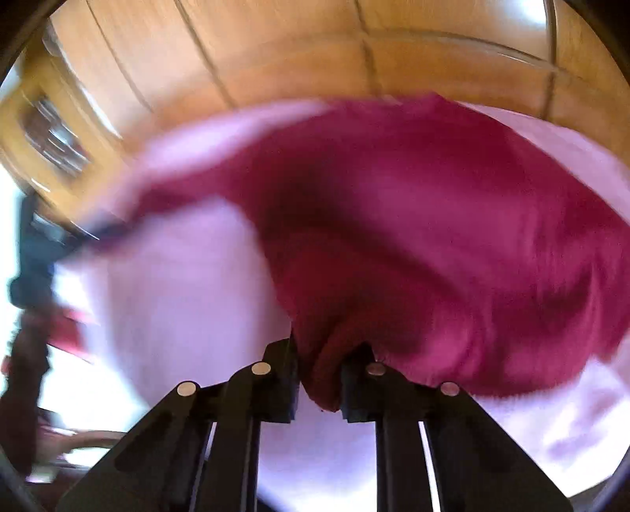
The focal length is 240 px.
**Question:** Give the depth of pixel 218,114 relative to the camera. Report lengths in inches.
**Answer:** 20.6

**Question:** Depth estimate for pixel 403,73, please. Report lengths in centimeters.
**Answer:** 30.7

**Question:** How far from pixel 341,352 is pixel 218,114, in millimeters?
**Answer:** 669

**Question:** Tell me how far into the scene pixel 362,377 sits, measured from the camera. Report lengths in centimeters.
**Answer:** 7.3

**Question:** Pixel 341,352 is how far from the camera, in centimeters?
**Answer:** 8.9

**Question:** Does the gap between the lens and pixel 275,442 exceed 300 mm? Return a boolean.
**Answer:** False

